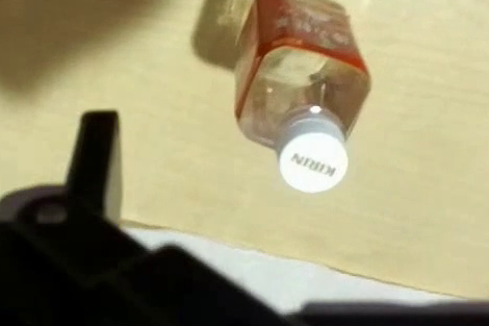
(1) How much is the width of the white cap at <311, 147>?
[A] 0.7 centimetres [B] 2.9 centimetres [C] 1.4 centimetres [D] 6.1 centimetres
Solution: [B] 2.9 centimetres
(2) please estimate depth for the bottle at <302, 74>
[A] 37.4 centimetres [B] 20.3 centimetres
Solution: [A] 37.4 centimetres
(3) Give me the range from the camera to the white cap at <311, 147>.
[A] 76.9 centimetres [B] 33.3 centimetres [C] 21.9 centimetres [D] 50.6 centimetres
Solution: [B] 33.3 centimetres
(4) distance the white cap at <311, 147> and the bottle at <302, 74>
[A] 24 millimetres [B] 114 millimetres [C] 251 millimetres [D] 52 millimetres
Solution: [D] 52 millimetres
